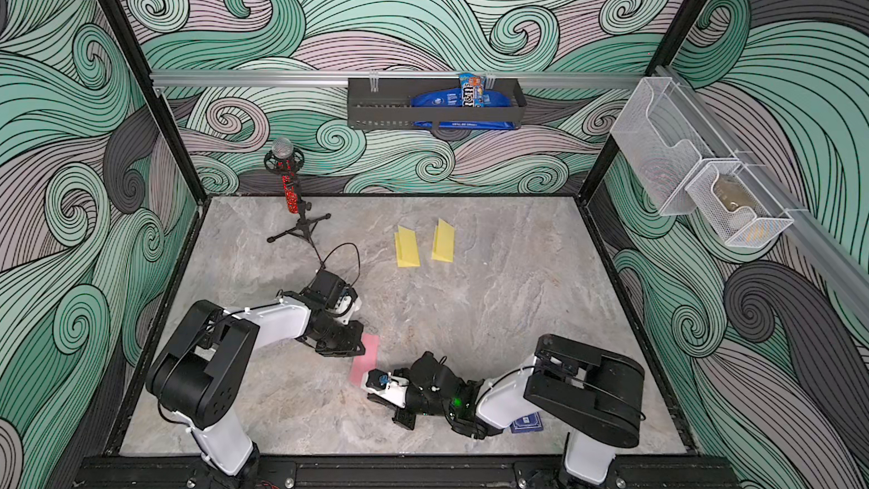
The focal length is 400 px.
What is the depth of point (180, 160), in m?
1.150
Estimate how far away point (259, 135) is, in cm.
112.3
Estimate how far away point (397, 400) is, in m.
0.759
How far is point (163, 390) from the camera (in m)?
0.472
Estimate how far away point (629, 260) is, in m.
1.071
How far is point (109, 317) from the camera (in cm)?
85.7
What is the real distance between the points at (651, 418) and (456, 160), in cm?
76.5
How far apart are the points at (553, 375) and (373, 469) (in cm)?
43.3
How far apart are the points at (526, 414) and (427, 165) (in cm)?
78.0
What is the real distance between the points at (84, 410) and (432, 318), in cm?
73.6
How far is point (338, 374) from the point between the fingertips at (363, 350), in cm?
7.5
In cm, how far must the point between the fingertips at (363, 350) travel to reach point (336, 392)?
10.7
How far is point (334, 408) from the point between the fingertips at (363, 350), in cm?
13.5
